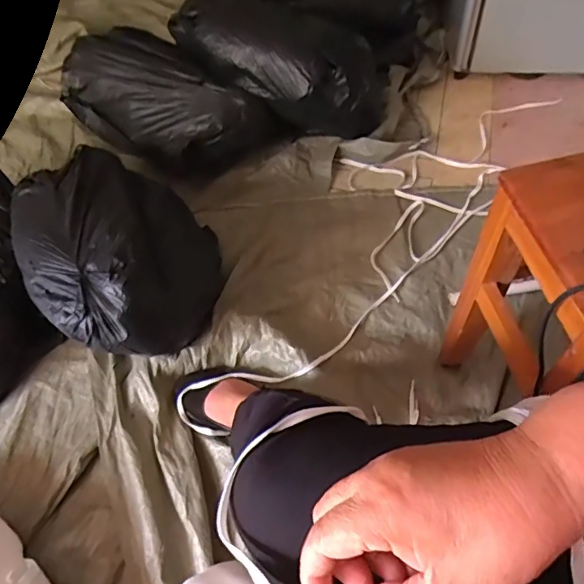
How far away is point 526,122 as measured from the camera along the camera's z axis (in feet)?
4.125

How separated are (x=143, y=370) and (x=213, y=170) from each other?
505 millimetres

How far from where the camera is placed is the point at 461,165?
1.161 metres

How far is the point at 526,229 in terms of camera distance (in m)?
0.493

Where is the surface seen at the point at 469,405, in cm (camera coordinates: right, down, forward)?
(29.8, 19.2, 84.0)

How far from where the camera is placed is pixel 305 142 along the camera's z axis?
47.00 inches

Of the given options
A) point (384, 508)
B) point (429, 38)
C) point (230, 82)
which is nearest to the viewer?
point (384, 508)

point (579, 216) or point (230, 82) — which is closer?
point (579, 216)

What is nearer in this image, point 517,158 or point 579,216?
point 579,216

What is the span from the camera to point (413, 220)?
106.2cm

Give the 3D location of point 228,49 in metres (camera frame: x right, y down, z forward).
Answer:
(-0.126, -0.480, 0.986)

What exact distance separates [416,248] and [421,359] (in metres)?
0.292

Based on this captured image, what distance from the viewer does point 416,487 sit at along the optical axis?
0.239m

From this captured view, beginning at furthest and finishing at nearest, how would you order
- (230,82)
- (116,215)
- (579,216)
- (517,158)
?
(517,158), (230,82), (116,215), (579,216)

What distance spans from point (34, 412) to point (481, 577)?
846 mm

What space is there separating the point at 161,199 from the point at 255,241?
0.218m

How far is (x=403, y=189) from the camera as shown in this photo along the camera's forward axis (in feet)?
3.676

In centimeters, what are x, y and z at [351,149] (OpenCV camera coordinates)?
(13.6, -32.5, 113.9)

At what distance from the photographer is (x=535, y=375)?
23.14 inches

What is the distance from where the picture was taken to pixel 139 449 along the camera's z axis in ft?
2.604

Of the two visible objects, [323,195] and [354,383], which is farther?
[323,195]

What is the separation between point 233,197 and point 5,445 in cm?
66.0

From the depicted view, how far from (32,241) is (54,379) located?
0.900 ft
